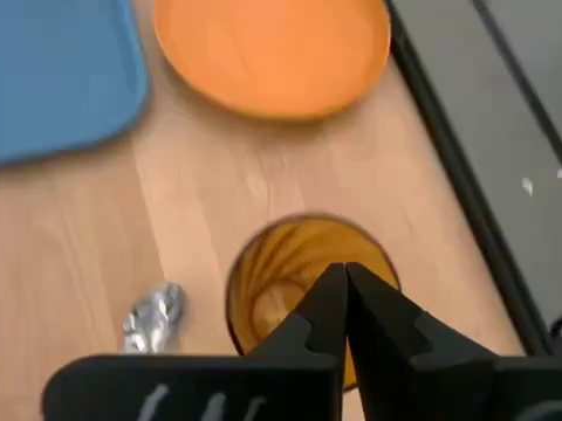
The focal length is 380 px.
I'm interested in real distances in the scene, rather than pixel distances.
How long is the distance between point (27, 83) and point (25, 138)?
0.056m

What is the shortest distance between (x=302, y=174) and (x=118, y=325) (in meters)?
0.203

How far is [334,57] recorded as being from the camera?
398 mm

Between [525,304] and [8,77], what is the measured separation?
52.3cm

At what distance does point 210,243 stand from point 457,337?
288mm

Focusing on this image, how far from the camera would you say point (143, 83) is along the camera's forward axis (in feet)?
1.138

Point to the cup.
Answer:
[306,287]

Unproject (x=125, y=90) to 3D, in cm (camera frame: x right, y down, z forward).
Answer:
(-14.3, -11.1, 36.1)

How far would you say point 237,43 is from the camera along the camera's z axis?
0.396 m

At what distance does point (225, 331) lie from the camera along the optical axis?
12.45 inches

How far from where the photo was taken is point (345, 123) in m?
0.384

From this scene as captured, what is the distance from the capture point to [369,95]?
1.300 feet

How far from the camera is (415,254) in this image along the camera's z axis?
352 millimetres

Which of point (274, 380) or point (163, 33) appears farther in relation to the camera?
point (163, 33)

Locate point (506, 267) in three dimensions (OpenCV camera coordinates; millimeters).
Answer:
(220, 56, 355)

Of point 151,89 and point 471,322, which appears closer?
point 471,322

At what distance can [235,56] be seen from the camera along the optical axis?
1.285ft

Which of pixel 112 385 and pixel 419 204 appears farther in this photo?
pixel 419 204
